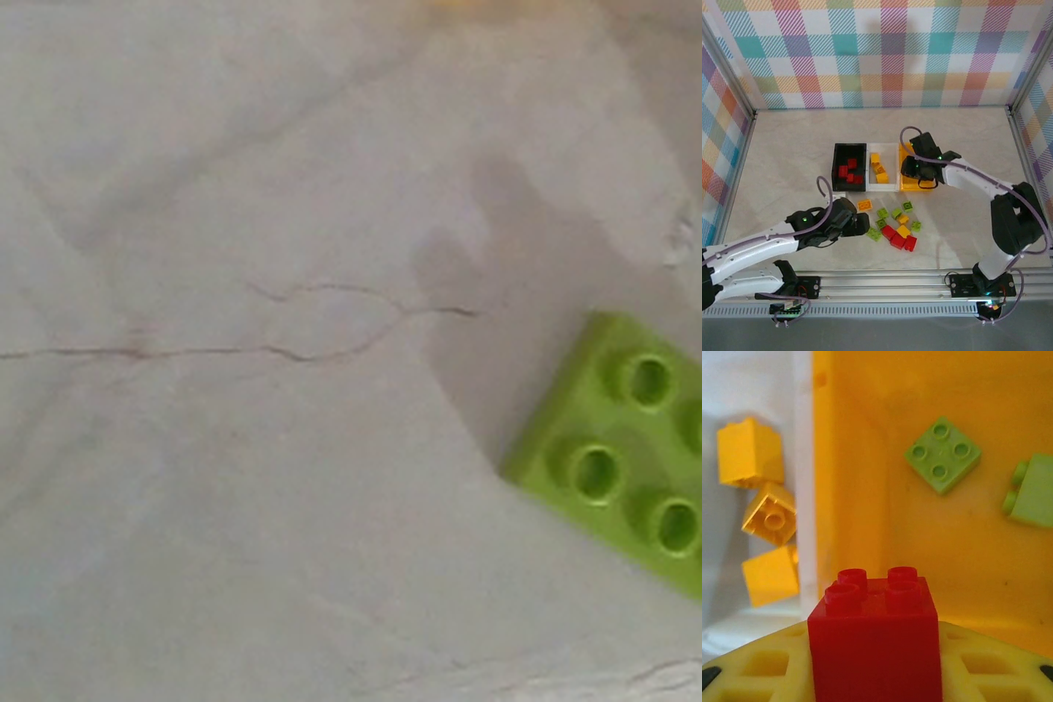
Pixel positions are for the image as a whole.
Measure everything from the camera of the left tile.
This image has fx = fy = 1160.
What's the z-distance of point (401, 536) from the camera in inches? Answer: 7.1 in
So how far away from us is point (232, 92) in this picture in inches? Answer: 6.7 in
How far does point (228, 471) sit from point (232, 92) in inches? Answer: 2.2 in
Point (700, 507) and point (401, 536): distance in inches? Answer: 1.9 in
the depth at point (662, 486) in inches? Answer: 7.0 in
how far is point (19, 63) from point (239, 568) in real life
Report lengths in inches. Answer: 3.1 in
